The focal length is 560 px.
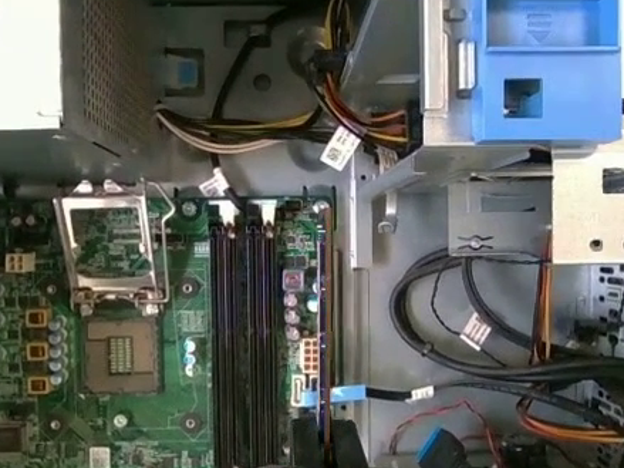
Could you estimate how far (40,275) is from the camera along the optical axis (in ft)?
0.987

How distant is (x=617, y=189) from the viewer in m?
0.176

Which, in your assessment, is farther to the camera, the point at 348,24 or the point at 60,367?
the point at 60,367

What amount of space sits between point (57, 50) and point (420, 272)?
21.8 cm

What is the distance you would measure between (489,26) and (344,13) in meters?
0.129

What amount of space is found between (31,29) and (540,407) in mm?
311

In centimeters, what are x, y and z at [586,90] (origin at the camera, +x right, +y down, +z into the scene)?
(7.5, -3.9, 15.9)

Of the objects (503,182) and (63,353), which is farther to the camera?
(63,353)

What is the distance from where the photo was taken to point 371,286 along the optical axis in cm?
32.6

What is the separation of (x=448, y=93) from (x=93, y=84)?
0.118 meters

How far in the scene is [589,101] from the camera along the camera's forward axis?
159mm

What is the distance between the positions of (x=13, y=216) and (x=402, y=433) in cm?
25.2

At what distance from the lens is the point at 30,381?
0.292 meters

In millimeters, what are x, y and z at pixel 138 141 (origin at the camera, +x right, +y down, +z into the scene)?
(-79, -42, 253)

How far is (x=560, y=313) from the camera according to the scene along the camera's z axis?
0.332m

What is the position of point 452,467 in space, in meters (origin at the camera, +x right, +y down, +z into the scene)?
(0.068, 0.113, 0.270)

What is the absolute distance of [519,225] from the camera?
27.2cm

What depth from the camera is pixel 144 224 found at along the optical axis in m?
0.284

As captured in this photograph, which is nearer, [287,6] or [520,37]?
[520,37]

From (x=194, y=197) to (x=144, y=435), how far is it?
0.137 meters

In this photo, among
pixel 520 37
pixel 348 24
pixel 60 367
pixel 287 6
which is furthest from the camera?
pixel 287 6

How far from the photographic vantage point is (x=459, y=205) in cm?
27.2

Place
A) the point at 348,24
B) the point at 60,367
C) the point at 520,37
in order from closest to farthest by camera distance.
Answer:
the point at 520,37, the point at 348,24, the point at 60,367
